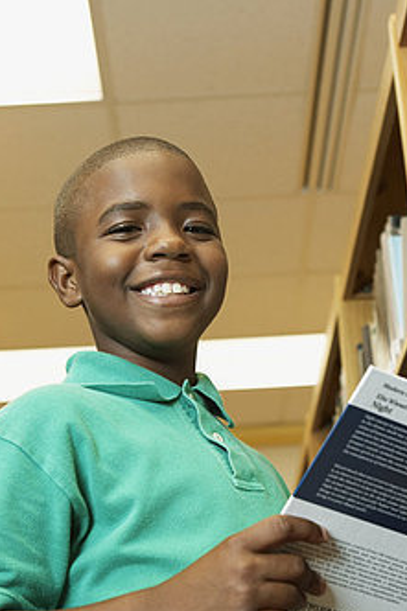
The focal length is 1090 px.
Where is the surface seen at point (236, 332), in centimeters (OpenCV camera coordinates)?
(15, 12, 487)

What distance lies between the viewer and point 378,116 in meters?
2.13

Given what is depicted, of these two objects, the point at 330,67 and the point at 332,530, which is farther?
the point at 330,67

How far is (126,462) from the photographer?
939mm

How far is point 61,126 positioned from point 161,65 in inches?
15.7

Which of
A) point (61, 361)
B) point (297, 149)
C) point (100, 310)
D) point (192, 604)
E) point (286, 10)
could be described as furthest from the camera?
point (61, 361)

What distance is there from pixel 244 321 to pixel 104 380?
12.2 ft

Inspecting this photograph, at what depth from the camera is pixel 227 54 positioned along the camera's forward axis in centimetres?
311

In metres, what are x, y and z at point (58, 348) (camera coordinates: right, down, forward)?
(-0.66, 0.20, 4.93)

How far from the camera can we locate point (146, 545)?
901 millimetres

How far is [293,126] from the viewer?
3.44 meters

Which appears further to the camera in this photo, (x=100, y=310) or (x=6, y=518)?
(x=100, y=310)

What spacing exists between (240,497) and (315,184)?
2.87 m

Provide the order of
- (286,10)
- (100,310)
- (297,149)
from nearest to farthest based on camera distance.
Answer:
(100,310)
(286,10)
(297,149)

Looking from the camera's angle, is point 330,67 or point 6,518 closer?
point 6,518

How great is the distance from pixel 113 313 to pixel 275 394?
4479 millimetres

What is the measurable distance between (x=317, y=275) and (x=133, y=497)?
11.7 feet

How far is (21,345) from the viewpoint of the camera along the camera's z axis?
4.83 m

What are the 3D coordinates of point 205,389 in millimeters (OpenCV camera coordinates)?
(2, 88, 1141)

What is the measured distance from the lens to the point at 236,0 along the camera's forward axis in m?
2.91

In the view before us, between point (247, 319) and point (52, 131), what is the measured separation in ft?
5.41

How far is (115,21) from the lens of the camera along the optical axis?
296cm

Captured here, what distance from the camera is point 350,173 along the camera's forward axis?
12.1 feet
